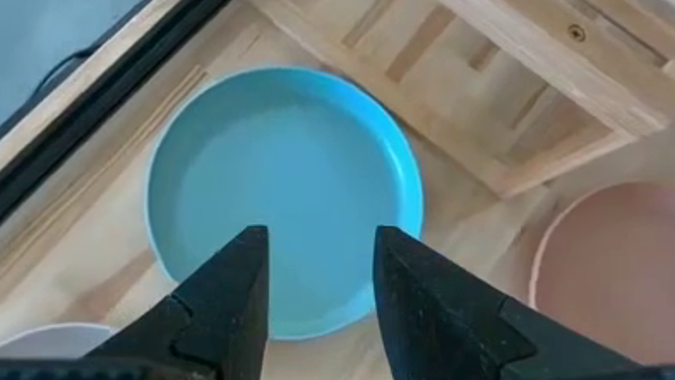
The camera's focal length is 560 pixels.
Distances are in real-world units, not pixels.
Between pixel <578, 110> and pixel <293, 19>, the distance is 9.1 inches.
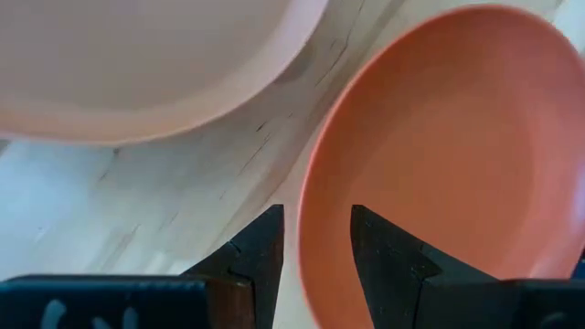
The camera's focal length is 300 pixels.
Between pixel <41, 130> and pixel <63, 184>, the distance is 1.1 inches.
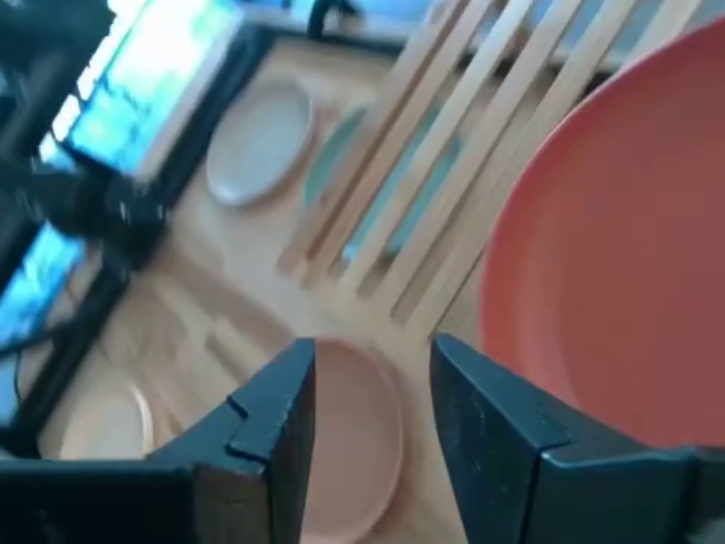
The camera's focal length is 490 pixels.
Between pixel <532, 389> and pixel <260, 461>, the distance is 1.8 inches.
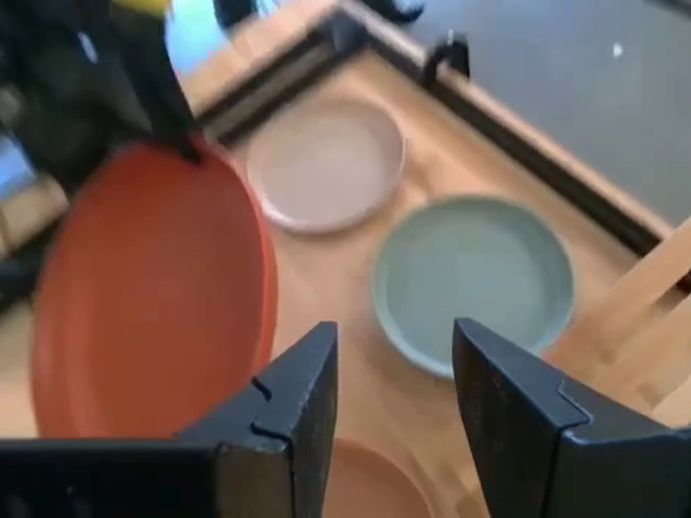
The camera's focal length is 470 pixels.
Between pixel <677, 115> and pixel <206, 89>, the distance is 57.8 inches.
